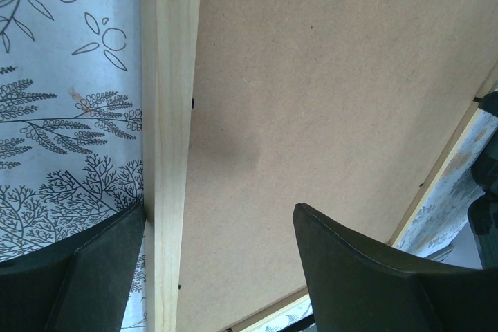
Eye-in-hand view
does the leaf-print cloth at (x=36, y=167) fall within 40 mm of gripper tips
No.
